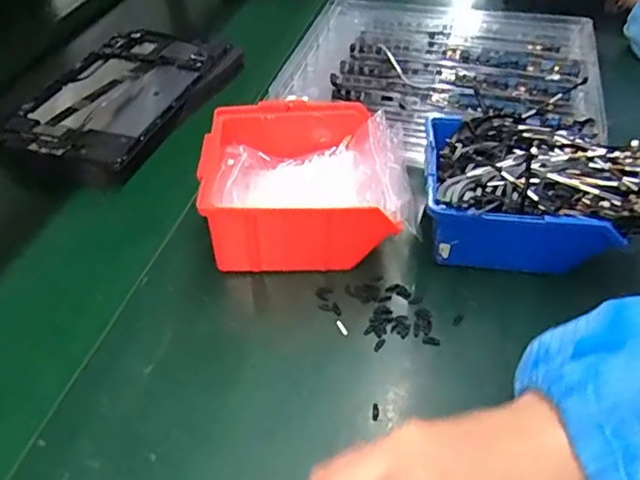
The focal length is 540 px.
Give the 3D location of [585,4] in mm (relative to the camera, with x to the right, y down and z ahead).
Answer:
(303, -269, 647)

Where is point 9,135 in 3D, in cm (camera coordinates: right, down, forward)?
(-29.0, -9.8, 49.2)

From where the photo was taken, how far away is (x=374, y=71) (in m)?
0.509

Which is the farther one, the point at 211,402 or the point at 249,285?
the point at 249,285

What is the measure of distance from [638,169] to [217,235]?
10.83 inches

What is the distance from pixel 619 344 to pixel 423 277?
0.137 meters

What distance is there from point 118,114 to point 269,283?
0.264 m

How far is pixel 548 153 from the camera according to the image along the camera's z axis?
14.91 inches

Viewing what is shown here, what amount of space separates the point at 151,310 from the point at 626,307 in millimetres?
285

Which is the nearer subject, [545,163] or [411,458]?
[411,458]

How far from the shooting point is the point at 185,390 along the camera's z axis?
32.4cm

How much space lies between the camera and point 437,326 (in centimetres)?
36.3

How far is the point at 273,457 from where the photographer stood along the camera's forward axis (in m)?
0.294

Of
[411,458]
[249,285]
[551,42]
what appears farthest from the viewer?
[551,42]

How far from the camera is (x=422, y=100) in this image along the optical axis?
47.0 cm

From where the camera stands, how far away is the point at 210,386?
0.328m

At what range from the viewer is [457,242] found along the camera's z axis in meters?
0.374

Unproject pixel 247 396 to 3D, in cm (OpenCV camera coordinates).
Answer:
(-4.3, 9.3, 32.3)

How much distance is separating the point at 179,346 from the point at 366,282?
0.135 m

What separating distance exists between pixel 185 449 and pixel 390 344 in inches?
5.50

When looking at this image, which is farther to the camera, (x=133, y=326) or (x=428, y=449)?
(x=133, y=326)

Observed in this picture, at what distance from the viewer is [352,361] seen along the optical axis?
0.344 meters

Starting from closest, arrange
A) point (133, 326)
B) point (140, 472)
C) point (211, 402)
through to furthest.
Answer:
point (140, 472) < point (211, 402) < point (133, 326)
